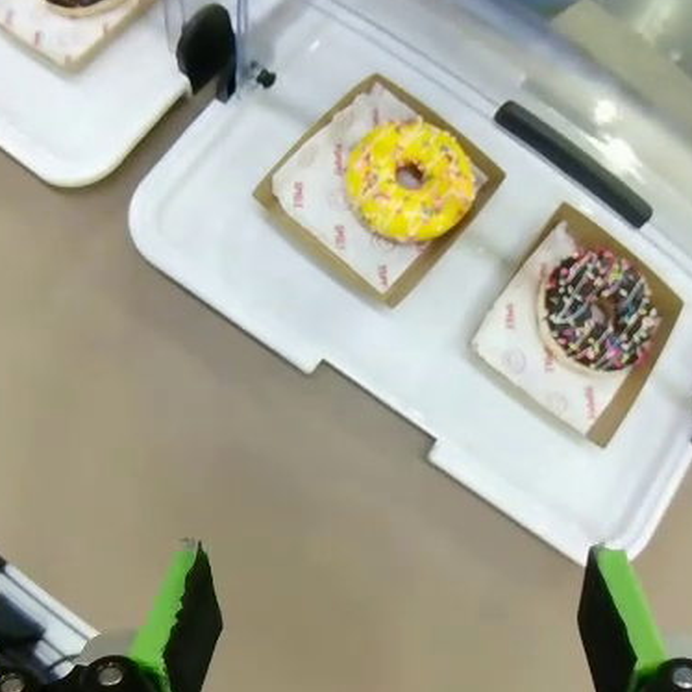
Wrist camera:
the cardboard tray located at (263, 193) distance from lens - 18.2 in
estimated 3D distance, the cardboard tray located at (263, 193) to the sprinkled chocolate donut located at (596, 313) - 10.4 in
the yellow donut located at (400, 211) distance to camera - 18.3 in
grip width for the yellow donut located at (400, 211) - 3.7 in
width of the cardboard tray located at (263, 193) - 5.4 in
